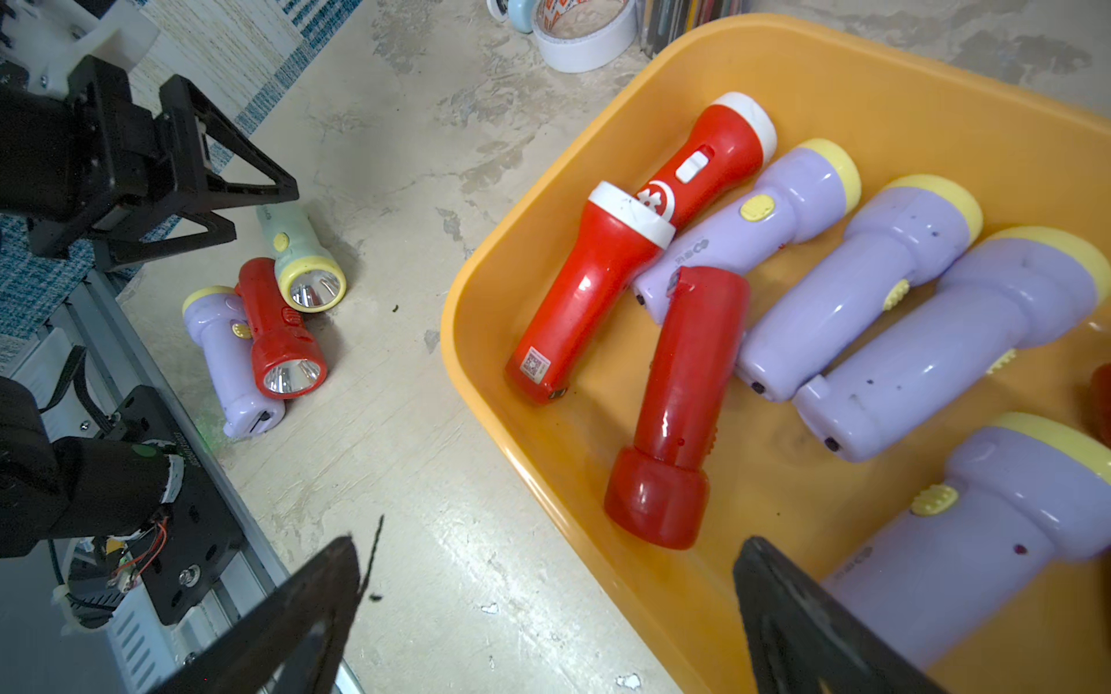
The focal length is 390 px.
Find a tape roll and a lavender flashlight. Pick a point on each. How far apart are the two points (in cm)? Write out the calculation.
Tape roll: pixel (580, 54), depth ~ 32.3 cm
Lavender flashlight: pixel (214, 312), depth ~ 31.5 cm
Gap in the image plane ~ 35.7 cm
Depth gap = 32.3 - 31.5 = 0.8 cm
Distance = sqrt(gap in the image plane**2 + depth gap**2) = sqrt(35.7**2 + 0.8**2) = 35.7 cm
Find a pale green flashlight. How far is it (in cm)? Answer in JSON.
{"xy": [310, 278], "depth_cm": 30.8}
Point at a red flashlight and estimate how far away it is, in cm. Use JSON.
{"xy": [657, 493], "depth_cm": 17.7}
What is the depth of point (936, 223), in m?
0.177
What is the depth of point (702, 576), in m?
0.198
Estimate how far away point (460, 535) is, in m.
0.244
